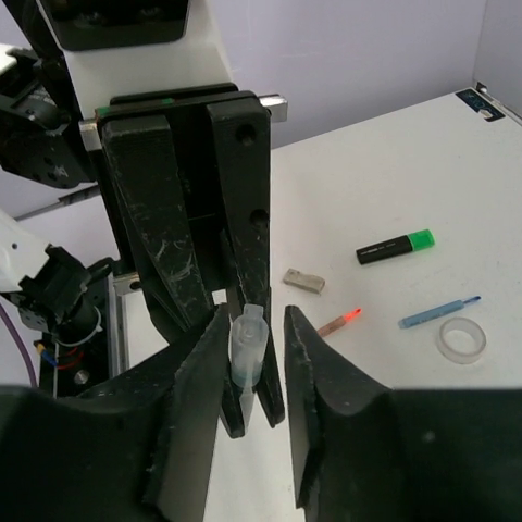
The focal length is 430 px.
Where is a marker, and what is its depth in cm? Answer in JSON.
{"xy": [415, 241], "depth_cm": 57.9}
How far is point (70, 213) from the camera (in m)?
0.76
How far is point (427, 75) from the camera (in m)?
0.81
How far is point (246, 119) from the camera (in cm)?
15.0
